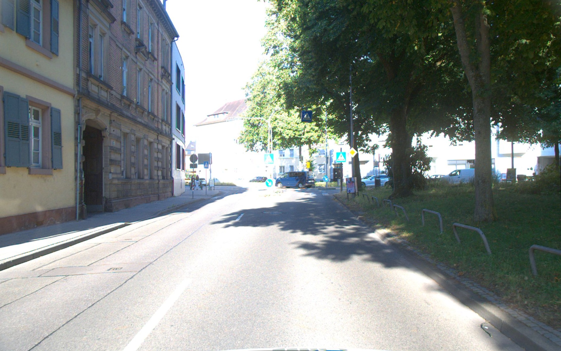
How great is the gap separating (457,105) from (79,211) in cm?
1583

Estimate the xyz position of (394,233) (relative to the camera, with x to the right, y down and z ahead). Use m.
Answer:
(2.71, 1.44, 11.75)

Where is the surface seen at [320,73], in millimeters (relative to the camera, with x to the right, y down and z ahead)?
(1817, -4837, 24200)

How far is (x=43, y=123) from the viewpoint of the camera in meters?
14.5

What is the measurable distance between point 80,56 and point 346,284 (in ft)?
46.6

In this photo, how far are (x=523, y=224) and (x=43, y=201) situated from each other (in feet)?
43.3

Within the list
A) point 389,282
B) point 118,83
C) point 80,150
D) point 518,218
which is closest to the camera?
point 389,282

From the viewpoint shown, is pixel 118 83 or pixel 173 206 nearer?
pixel 118 83

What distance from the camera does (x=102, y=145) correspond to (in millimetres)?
20536

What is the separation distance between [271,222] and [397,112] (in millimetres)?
9389

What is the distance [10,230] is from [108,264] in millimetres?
5654

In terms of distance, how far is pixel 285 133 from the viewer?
59684 millimetres

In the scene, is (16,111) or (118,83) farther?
(118,83)

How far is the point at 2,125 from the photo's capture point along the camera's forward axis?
12.3 m

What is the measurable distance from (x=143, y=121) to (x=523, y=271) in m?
23.1

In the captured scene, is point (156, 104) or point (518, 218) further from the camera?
point (156, 104)

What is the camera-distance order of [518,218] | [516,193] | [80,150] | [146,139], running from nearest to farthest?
[518,218], [516,193], [80,150], [146,139]

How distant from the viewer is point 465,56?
1185 centimetres

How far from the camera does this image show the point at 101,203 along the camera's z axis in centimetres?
2051

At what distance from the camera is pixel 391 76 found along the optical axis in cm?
2215

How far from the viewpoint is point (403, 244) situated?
32.6 feet

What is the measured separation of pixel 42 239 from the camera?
11.5 meters

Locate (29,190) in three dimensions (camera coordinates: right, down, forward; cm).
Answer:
(-733, 49, 1351)
